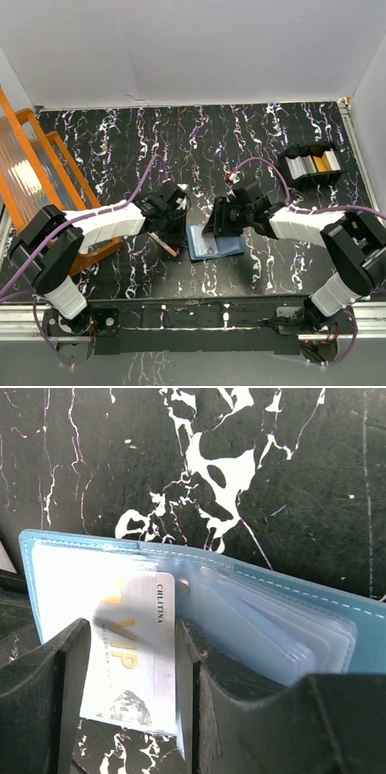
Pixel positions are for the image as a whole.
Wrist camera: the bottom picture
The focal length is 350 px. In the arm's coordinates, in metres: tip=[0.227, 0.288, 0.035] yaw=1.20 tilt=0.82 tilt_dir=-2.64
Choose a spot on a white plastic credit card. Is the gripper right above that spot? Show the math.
White plastic credit card: pixel (136, 669)
Going straight down, the gripper lands at: (133, 623)
Offset right in the picture ≈ 0.000 m
Offset up in the picture ≈ -0.025 m
Picture right, in the arm's axes = (cos(yaw), sin(yaw)) = (cos(1.20), sin(1.20)) = (0.362, 0.932)
Picture up, in the arm's axes = (-sin(yaw), cos(yaw)) = (-0.932, 0.362)
Move = offset right × picture right + offset up × picture up = 0.000 × (0.362, 0.932) + (-0.025) × (-0.932, 0.362) = (0.023, -0.009) m
New position = tip + move = (0.227, 0.288) + (0.023, -0.009) = (0.250, 0.279) m
Distance to move = √(0.023² + (-0.009)²) = 0.025 m
Lined up (within 0.02 m)? 0.025 ≥ 0.02, so no
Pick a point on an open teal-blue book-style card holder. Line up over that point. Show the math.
Open teal-blue book-style card holder: pixel (374, 625)
Going straight down, the gripper lands at: (133, 623)
Offset right in the picture ≈ 0.085 m
Offset up in the picture ≈ 0.020 m
Picture right, in the arm's axes = (cos(yaw), sin(yaw)) = (cos(1.20), sin(1.20)) = (0.362, 0.932)
Picture up, in the arm's axes = (-sin(yaw), cos(yaw)) = (-0.932, 0.362)
Move = offset right × picture right + offset up × picture up = 0.085 × (0.362, 0.932) + 0.020 × (-0.932, 0.362) = (0.012, 0.086) m
New position = tip + move = (0.227, 0.288) + (0.012, 0.086) = (0.239, 0.374) m
Distance to move = √(0.012² + 0.086²) = 0.087 m
Already lined up (within 0.02 m)? 0.087 ≥ 0.02, so no
